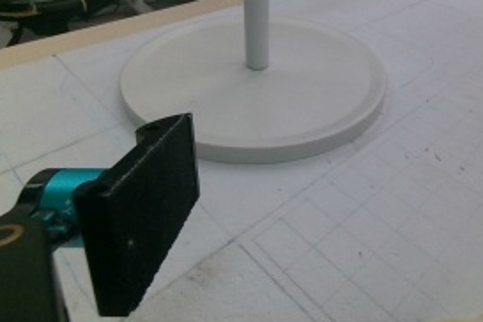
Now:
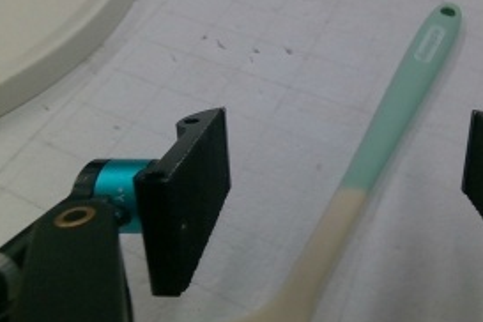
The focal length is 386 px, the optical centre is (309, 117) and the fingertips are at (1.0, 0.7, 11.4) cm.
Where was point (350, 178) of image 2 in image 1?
out of view
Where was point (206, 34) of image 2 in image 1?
[427, 148]
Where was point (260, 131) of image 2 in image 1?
[466, 219]
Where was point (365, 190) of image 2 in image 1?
out of view
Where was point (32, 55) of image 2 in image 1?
[329, 129]
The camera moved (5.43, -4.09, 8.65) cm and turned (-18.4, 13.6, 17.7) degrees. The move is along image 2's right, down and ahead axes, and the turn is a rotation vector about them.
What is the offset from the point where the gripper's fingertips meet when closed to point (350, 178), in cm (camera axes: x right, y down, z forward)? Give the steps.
Same point in image 1: out of view, so can't triangulate
Estimated depth ≈ 13.2 cm
Right of the camera = (x − centre x) × depth / focal length = (350 − 309) × 13.2 / 386 = 1.4 cm
Down from the camera = (y − centre y) × depth / focal length = (178 − 117) × 13.2 / 386 = 2.1 cm
From the fingertips = (right, down, depth) − fingertips = (1.4, 2.1, 13.2) − (1.0, 0.7, 11.4) = (0.4, 1.4, 1.8) cm
Between the fingers? no
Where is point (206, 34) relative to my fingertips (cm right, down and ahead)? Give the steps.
Same point in image 1: (427, 148)
Lens distortion: small
With the camera's turn undone = (427, 148) rotated by (18.4, -13.6, -17.7) degrees = (320, 1)
Parallax in x = 320 − 206 = 114 px
Pixels from centre = 320 − 309 = 11 px
Depth = (focal length × move right − pixels from centre × move ahead) / parallax = (386 × 5.43 − 11 × 8.65) / 114 = (2095.98 − 95.15) / 114 = 2000.83 / 114 = 17.6 cm
Right of the camera = (x − centre x) × depth / focal length = (206 − 309) × 17.6 / 386 = -4.7 cm
Down from the camera = (y − centre y) × depth / focal length = (34 − 117) × 17.6 / 386 = -3.8 cm
From the fingertips = (right, down, depth) − fingertips = (-4.7, -3.8, 17.6) − (1.0, 0.7, 11.4) = (-5.7, -4.5, 6.2) cm
Between the fingers? no
